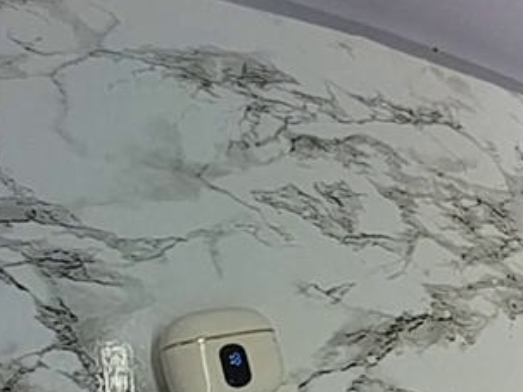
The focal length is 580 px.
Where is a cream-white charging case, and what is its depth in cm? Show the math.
Pixel: (218, 356)
Endpoints: (162, 374), (276, 345)
Apparent span = √((276 − 162)² + (374 − 345)²) = 118 px
Actual span ≈ 5.1 cm
Depth = focal length × actual span ÷ apparent span = 580 × 5.1 ÷ 118 = 25.1 cm
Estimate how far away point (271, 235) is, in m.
0.310
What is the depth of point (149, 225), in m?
0.282
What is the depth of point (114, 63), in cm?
32.0
